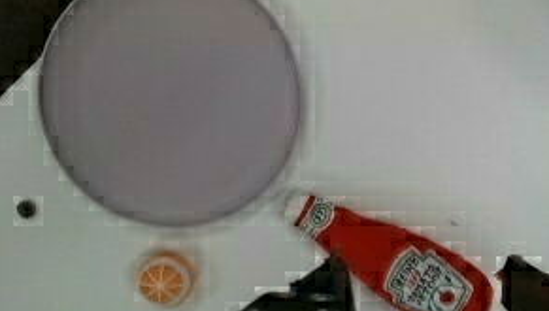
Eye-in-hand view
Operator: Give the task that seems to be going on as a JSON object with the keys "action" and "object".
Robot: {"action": "pick up", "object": "ketchup"}
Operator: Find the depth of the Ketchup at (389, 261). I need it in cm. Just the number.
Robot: 51.0
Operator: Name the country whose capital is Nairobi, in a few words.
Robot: Kenya
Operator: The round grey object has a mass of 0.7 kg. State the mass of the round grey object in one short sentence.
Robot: The round grey object has a mass of 0.7 kg.
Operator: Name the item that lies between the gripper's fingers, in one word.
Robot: Ketchup
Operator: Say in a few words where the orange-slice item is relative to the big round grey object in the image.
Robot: Below it
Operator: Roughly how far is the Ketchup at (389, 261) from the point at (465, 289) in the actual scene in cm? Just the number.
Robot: 6.9
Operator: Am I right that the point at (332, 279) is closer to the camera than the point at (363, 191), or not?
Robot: Yes
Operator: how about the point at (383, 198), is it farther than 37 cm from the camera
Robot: Yes
